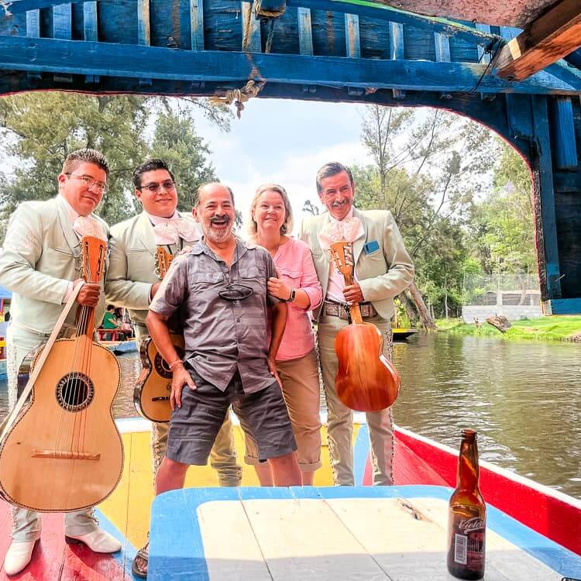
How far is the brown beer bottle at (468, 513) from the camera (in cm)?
123.6
